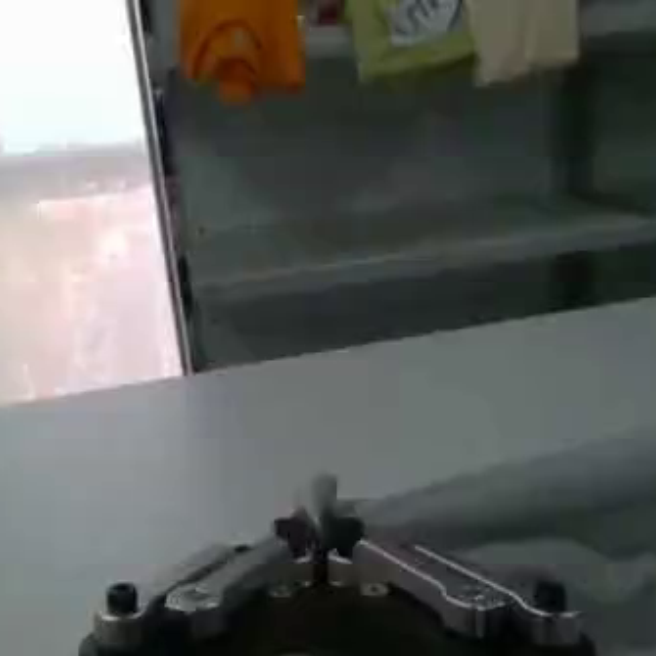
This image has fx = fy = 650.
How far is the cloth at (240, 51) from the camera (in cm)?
96.7
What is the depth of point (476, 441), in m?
0.40
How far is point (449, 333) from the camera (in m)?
0.57
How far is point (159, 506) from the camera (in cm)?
36.1
